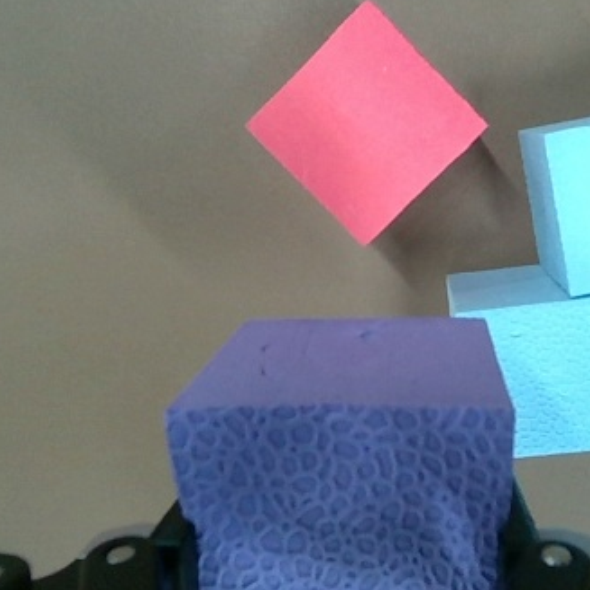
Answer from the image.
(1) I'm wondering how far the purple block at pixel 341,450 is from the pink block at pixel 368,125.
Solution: 5.6 inches
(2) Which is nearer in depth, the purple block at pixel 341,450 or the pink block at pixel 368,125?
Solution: the purple block
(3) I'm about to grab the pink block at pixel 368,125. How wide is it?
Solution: 2.4 inches
